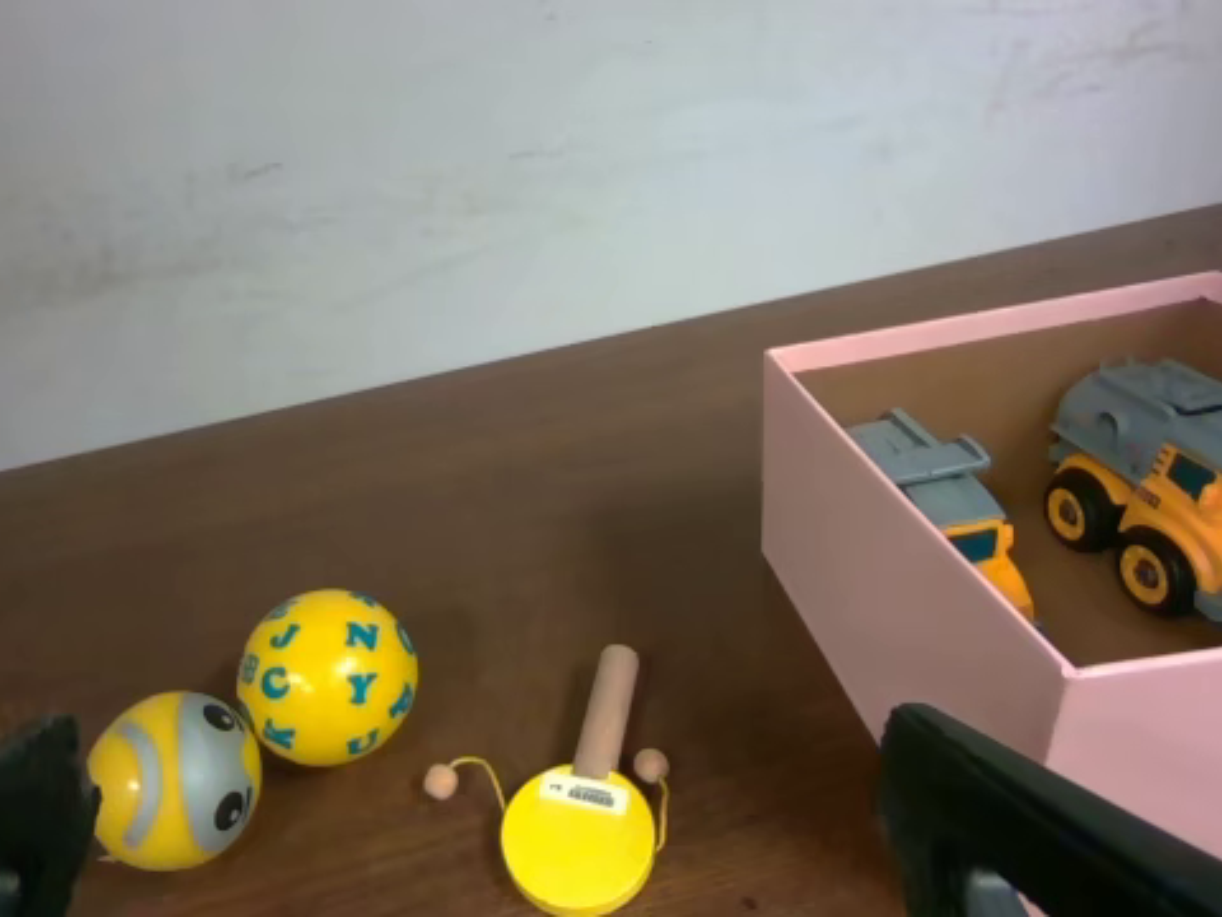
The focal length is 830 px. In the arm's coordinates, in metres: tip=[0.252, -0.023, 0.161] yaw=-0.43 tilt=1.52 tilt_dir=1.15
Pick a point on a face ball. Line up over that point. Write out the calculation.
Face ball: at (174, 760)
Going straight down, the gripper lands: below the picture
Offset right in the picture ≈ -0.121 m
Offset up in the picture ≈ 0.114 m
Picture right, in the arm's axes = (cos(yaw), sin(yaw)) = (cos(-0.43), sin(-0.43)) = (0.909, -0.417)
Picture up, in the arm's axes = (-sin(yaw), cos(yaw)) = (0.417, 0.909)
Move = offset right · picture right + offset up · picture up = -0.121 · (0.909, -0.417) + 0.114 · (0.417, 0.909) = (-0.062, 0.154) m
Target = tip + move = (0.252, -0.023) + (-0.062, 0.154) = (0.190, 0.131) m
Distance to move = √((-0.062)² + 0.154²) = 0.166 m
Lined up already (within 0.02 m)? 0.166 ≥ 0.02, so no
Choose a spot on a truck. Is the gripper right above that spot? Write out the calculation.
Truck: at (1177, 487)
Going straight down, the gripper lands: below the picture
Offset right in the picture ≈ 0.234 m
Offset up in the picture ≈ 0.189 m
Picture right, in the arm's axes = (cos(yaw), sin(yaw)) = (cos(-0.43), sin(-0.43)) = (0.909, -0.417)
Picture up, in the arm's axes = (-sin(yaw), cos(yaw)) = (0.417, 0.909)
Move = offset right · picture right + offset up · picture up = 0.234 · (0.909, -0.417) + 0.189 · (0.417, 0.909) = (0.292, 0.074) m
Target = tip + move = (0.252, -0.023) + (0.292, 0.074) = (0.544, 0.051) m
Distance to move = √(0.292² + 0.074²) = 0.301 m
Lined up (within 0.02 m)? 0.301 ≥ 0.02, so no
